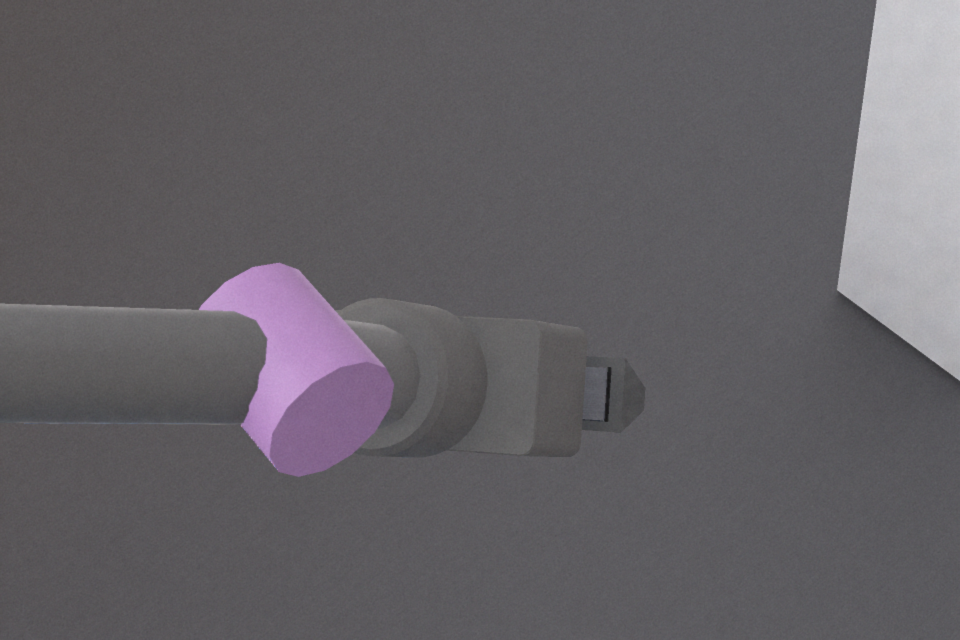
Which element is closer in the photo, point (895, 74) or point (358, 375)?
point (358, 375)

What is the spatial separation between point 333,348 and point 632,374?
226mm

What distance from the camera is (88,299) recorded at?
93.67 inches

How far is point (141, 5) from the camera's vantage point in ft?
8.683

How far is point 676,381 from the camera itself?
2295 mm

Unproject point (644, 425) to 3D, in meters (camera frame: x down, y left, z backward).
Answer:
(0.099, -0.155, -2.262)

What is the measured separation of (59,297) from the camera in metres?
2.382

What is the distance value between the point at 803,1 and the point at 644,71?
20.6cm

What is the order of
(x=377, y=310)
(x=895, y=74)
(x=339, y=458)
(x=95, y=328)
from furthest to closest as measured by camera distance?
1. (x=895, y=74)
2. (x=377, y=310)
3. (x=339, y=458)
4. (x=95, y=328)

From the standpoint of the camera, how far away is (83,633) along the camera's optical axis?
6.997 ft

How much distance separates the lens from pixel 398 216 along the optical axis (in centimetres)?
243.8

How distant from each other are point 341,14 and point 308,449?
1795 mm

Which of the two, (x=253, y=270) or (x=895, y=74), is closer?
(x=253, y=270)

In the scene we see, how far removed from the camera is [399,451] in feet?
3.118

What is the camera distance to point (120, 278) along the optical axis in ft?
7.859

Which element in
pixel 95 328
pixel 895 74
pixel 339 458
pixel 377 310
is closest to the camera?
pixel 95 328

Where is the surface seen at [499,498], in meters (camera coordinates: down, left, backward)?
(0.164, -0.018, -2.213)

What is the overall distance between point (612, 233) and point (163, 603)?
600mm

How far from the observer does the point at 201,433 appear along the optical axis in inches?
89.37

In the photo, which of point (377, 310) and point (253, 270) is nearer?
point (253, 270)

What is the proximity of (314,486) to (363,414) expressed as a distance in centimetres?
135.3

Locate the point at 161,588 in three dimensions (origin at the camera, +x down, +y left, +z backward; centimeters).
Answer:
(24.1, 28.6, -216.1)

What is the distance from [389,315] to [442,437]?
0.054 metres
